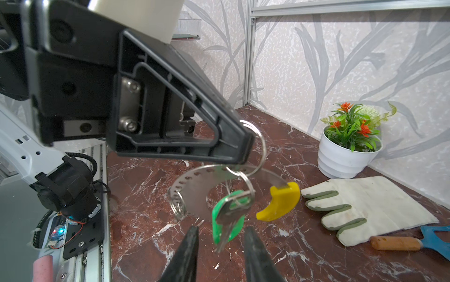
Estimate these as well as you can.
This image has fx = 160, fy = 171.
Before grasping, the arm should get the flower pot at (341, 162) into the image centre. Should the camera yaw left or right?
Right.
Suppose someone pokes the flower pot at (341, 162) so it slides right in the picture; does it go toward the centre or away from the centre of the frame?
Away from the centre.
